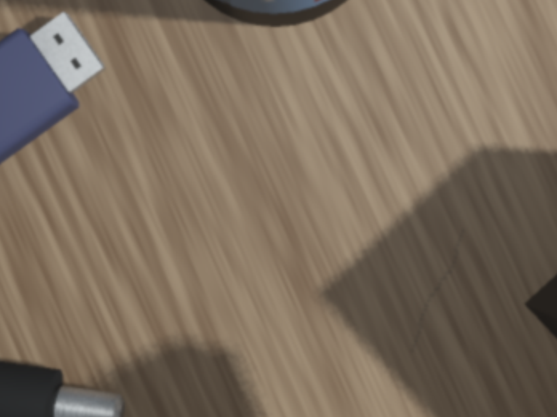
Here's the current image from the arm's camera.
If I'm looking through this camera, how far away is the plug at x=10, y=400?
190 mm
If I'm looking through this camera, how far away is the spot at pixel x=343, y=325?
203 mm
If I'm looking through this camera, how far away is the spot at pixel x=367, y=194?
202 mm
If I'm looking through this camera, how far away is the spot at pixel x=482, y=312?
202 mm
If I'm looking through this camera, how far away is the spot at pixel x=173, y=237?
203 mm
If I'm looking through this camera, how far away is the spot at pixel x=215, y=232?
203 mm
